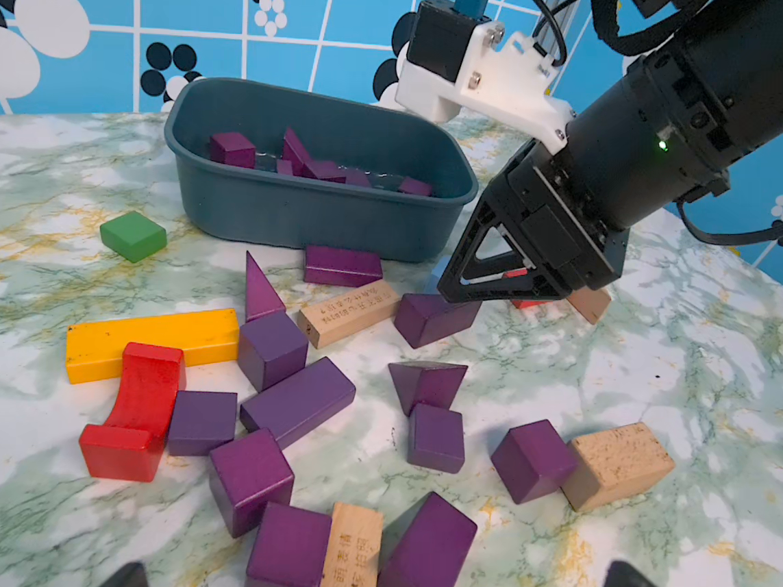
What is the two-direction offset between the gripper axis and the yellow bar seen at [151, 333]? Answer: left: 0.125 m, down: 0.036 m
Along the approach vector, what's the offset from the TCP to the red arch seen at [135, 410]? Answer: 0.127 m
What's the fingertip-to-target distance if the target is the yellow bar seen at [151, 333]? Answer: 0.216 m
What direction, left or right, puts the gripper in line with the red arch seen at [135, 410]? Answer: left
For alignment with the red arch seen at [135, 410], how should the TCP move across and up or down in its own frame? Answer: left: 0.116 m, down: 0.053 m
